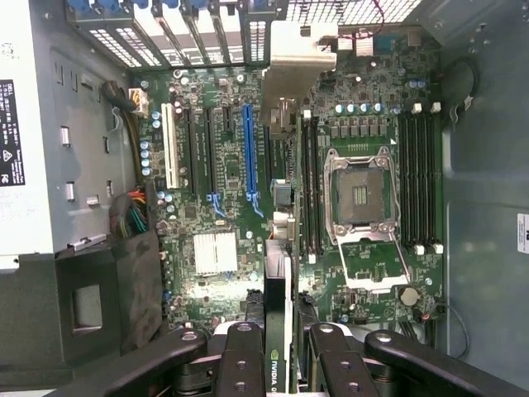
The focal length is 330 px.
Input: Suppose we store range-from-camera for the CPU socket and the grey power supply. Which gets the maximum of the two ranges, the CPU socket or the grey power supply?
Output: The CPU socket.
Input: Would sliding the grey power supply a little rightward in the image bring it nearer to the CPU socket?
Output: Yes.
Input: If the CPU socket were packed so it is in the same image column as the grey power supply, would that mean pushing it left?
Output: Yes.
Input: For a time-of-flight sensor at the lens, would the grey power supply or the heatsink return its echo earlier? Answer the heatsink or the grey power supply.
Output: The grey power supply.
